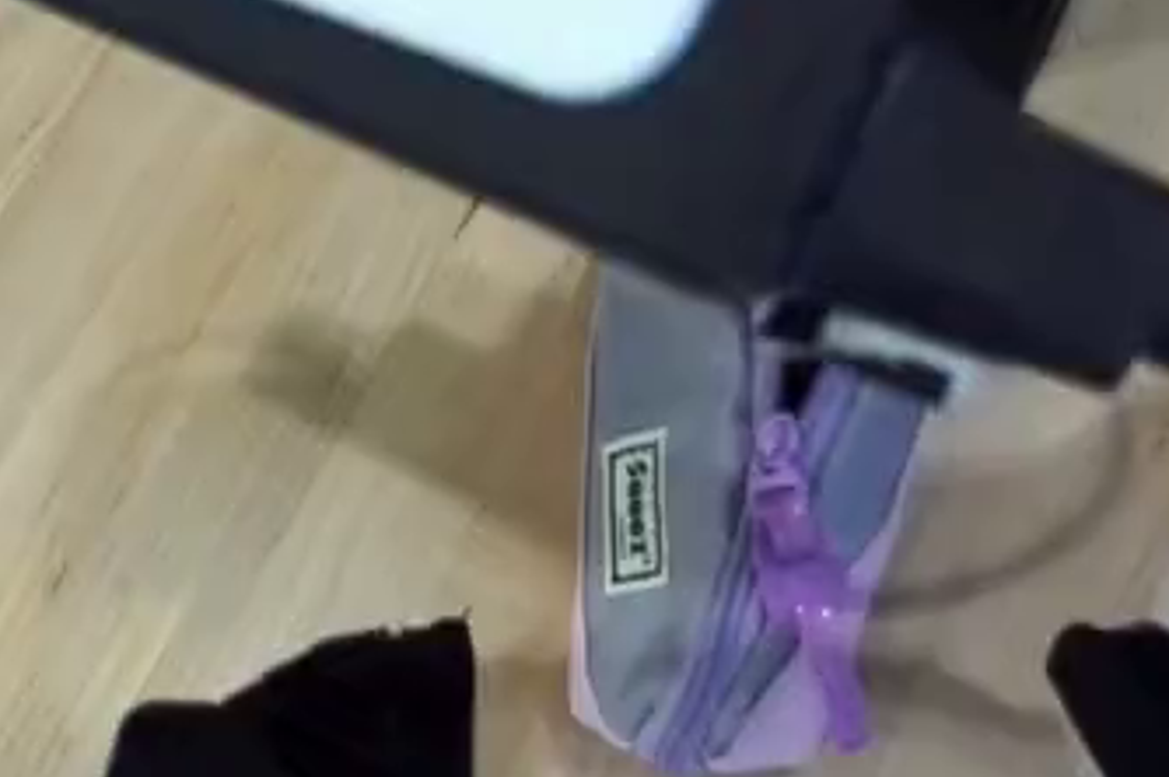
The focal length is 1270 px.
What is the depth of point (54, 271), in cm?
40.8
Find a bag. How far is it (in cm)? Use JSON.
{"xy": [747, 435], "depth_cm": 28.2}
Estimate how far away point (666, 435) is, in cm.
30.4
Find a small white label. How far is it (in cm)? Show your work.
Location: (638, 568)
Opposite edges: (632, 436), (637, 590)
Size in pixels = √((637 - 632)² + (590 - 436)²) = 154 px
Real size ≈ 3.8 cm
Distance = focal length · real size / size in pixels = 1270 · 3.8 / 154 = 31.3 cm
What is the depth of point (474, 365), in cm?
38.6
